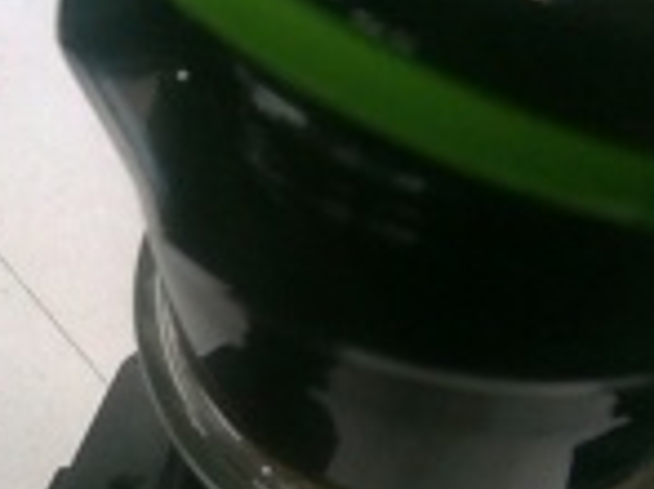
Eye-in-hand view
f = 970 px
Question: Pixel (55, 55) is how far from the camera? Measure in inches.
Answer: Maybe 10.9 in.

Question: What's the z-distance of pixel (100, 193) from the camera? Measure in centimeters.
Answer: Depth: 24.5 cm.

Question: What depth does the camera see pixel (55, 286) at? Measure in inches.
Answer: The camera is 9.0 in from pixel (55, 286).

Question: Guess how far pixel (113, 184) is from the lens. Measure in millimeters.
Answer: Somewhere near 246 mm.

